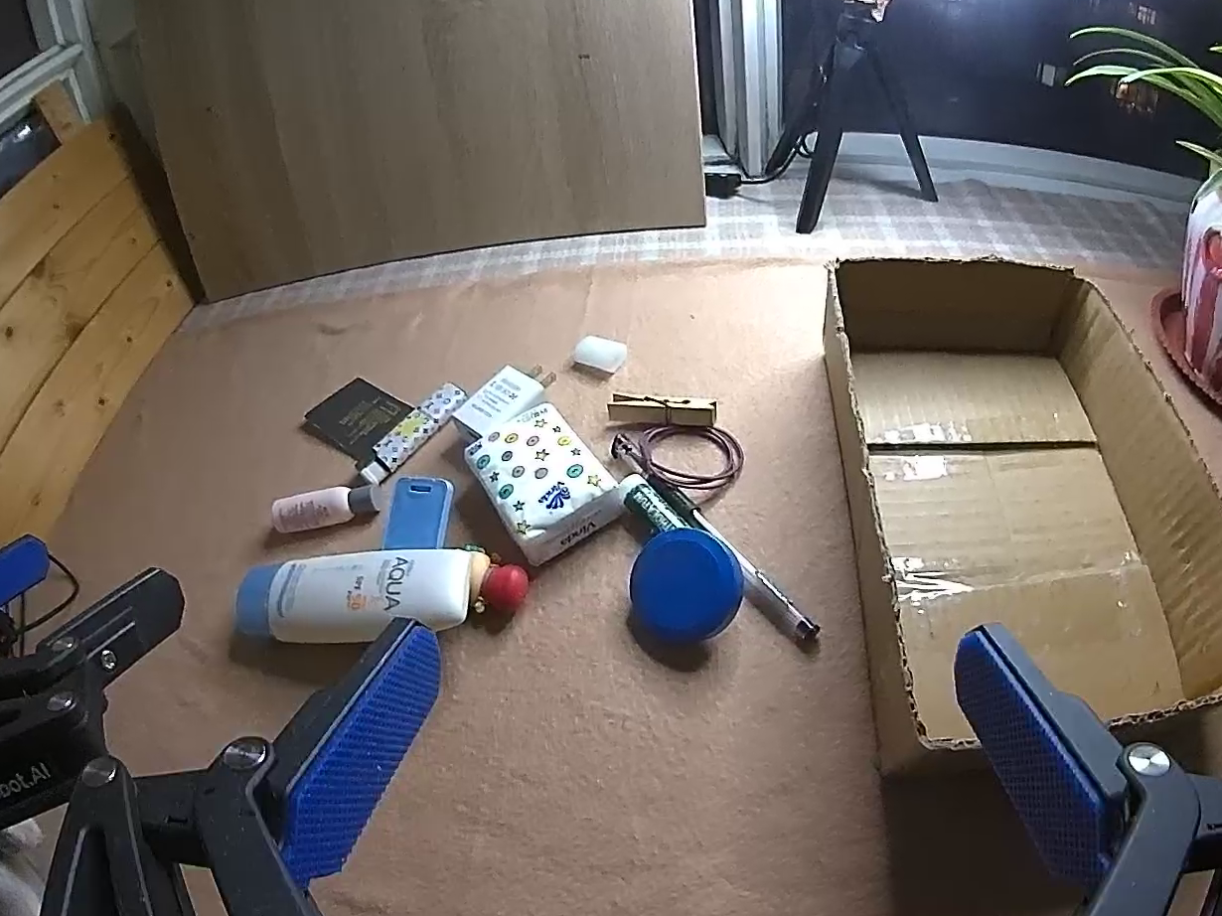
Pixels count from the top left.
[request] Do you know how wide the patterned tissue pack at (544,482) is?
[reply] 53 mm or so.
[request] Pick the farther one: the brown cloth or the patterned tissue pack at (544,482).
[reply] The patterned tissue pack, I'd say.
[request] How far apart are the brown cloth at (622,845) and the box at (1030,487) in real space, point to point?
[reply] Straight line: 259 mm.
[request] What depth would a depth sensor at the camera report for the box at (1030,487)?
[reply] Depth: 288 mm.
